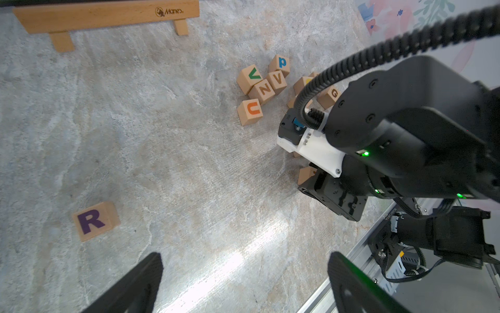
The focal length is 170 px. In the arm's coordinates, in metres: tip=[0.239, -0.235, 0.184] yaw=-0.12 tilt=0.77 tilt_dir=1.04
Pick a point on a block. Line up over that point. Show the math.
Block: at (96, 220)
Where the gripper would land: (202, 223)
Error right in the picture: about -0.115 m
Error up in the picture: about 0.011 m
Picture right, in the arm's axes = (cos(yaw), sin(yaw)) = (cos(-0.12), sin(-0.12)) = (0.993, -0.120)
Picture up, in the arm's axes = (-sin(yaw), cos(yaw)) = (0.120, 0.993)
Move = error right * picture right + error up * picture up = -0.115 * (0.993, -0.120) + 0.011 * (0.120, 0.993) = (-0.113, 0.025) m
Goal = tip + move = (0.239, -0.235) + (-0.113, 0.025) = (0.126, -0.210) m
Distance to move = sqrt((-0.113)^2 + 0.025^2) = 0.116 m
Lined up before moving (within 0.02 m)? 0.116 >= 0.02, so no
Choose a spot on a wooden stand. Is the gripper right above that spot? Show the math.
Wooden stand: at (52, 18)
Where the gripper would land: (202, 223)
Error right in the picture: about -0.172 m
Error up in the picture: about 0.203 m
Picture right, in the arm's axes = (cos(yaw), sin(yaw)) = (cos(-0.12), sin(-0.12)) = (0.993, -0.120)
Picture up, in the arm's axes = (-sin(yaw), cos(yaw)) = (0.120, 0.993)
Move = error right * picture right + error up * picture up = -0.172 * (0.993, -0.120) + 0.203 * (0.120, 0.993) = (-0.146, 0.222) m
Goal = tip + move = (0.239, -0.235) + (-0.146, 0.222) = (0.093, -0.013) m
Distance to move = sqrt((-0.146)^2 + 0.222^2) = 0.266 m
Lined up (within 0.02 m)? 0.266 >= 0.02, so no
